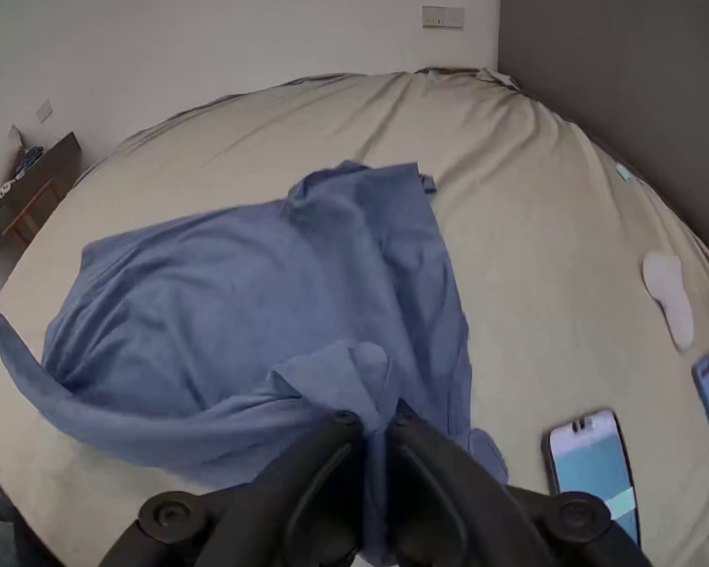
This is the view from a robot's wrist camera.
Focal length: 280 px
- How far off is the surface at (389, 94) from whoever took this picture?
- I'd estimate 28.1 inches.
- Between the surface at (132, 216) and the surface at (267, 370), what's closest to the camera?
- The surface at (267, 370), it seems.
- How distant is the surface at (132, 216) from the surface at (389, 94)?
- Estimated: 29.5 inches.
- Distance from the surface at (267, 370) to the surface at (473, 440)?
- They're about 6.9 inches apart.
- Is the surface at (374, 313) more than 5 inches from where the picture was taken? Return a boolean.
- true
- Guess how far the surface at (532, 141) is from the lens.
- About 18.3 inches.
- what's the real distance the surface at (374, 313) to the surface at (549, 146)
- I'd say 21.5 inches.
